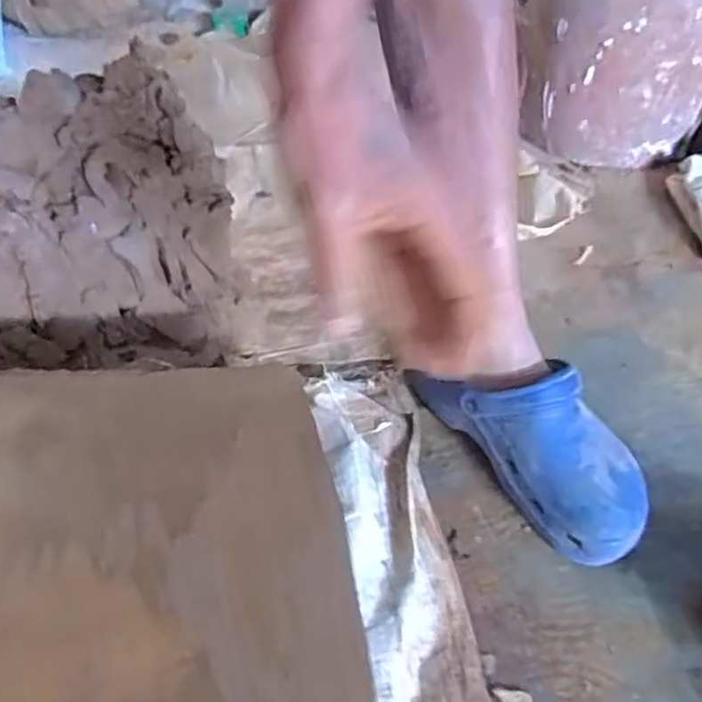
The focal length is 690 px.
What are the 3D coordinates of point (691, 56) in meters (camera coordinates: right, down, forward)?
(0.450, -0.384, 0.971)

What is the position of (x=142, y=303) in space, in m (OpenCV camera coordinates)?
(-0.203, -0.043, 0.673)

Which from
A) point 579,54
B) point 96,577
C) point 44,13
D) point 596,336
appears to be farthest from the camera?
point 44,13

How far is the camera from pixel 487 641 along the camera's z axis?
0.503 meters

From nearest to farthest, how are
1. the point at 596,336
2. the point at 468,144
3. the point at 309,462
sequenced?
1. the point at 309,462
2. the point at 468,144
3. the point at 596,336

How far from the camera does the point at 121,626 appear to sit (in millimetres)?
364

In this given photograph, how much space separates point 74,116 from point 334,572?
0.452m

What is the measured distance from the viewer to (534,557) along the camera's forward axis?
1.851 feet

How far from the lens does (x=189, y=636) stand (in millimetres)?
366

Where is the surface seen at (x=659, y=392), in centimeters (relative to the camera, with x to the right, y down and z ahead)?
(31.3, 4.6, 71.0)

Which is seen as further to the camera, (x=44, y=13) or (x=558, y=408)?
(x=44, y=13)

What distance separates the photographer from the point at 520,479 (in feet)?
1.906

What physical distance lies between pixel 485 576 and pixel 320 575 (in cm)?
19.6

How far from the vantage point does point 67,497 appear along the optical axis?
428 millimetres

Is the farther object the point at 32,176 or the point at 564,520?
the point at 32,176

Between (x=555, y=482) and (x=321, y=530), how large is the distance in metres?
0.228

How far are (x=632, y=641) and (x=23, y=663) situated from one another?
1.402 feet

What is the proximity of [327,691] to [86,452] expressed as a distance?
226 millimetres

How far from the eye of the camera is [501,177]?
0.551 metres

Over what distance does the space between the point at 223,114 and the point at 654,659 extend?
2.978ft

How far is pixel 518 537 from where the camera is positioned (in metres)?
0.575

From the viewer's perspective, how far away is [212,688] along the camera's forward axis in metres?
0.347

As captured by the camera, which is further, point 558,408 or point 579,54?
point 579,54
